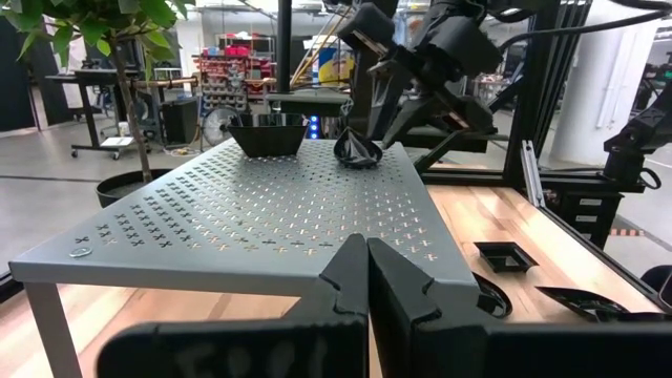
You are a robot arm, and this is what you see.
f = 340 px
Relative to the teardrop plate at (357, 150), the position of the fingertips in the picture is lower.
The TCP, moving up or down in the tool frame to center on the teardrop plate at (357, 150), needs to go 0.8 inches down.
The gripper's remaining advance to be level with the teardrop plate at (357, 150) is 9.3 inches.
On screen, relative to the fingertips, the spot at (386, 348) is lower.
